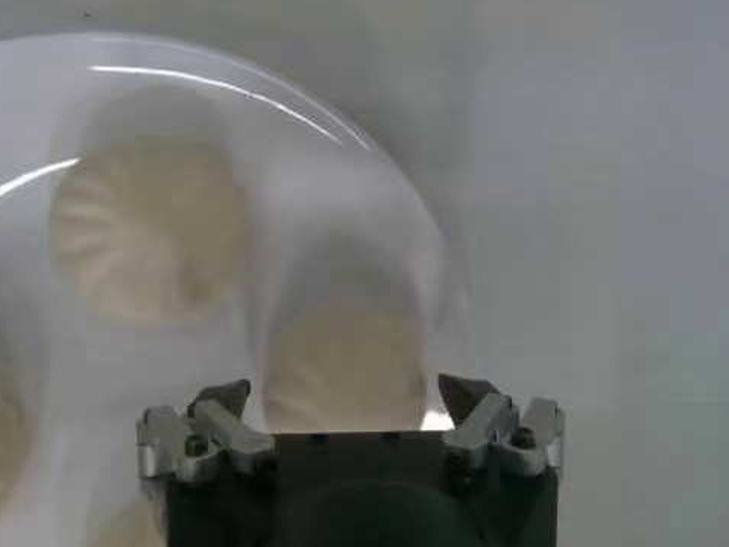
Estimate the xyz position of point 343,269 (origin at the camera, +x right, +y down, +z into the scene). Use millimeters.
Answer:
(-11, -2, 253)

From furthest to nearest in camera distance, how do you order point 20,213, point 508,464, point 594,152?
point 594,152 → point 20,213 → point 508,464

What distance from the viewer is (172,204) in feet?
0.716

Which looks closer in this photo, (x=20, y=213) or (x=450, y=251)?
(x=20, y=213)

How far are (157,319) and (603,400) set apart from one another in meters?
0.259

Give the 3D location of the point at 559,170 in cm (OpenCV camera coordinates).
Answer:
(11.3, -6.0, 30.0)

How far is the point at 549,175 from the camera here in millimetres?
298

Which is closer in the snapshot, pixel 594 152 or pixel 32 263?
pixel 32 263

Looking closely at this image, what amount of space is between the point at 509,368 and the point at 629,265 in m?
0.101

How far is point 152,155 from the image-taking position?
217mm

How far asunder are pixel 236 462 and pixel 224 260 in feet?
0.359

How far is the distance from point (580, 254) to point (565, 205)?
1.19 inches

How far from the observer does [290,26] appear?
254mm

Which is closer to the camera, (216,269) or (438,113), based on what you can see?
(216,269)

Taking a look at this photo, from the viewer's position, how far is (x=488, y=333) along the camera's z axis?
28.5cm

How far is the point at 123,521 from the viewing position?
0.225 meters

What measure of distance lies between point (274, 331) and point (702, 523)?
0.304 metres

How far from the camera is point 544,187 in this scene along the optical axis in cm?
29.7

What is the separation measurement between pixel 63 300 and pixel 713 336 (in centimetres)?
37.9

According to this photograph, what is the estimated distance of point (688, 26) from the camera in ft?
1.071

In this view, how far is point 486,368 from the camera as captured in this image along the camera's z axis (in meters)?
0.284

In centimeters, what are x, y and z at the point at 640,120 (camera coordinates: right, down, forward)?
(16.8, -9.3, 31.6)

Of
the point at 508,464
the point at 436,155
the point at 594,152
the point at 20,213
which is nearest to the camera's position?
the point at 508,464
